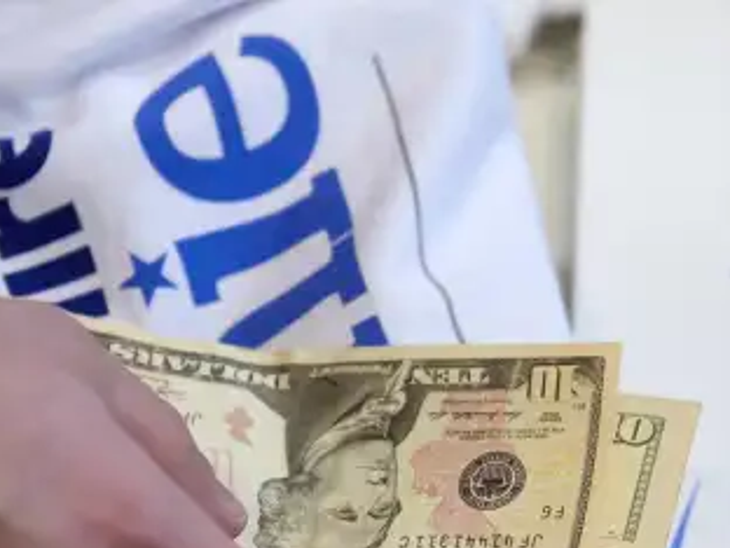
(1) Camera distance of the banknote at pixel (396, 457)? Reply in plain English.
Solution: In camera coordinates, the banknote at pixel (396, 457) has a depth of 76.1 cm.
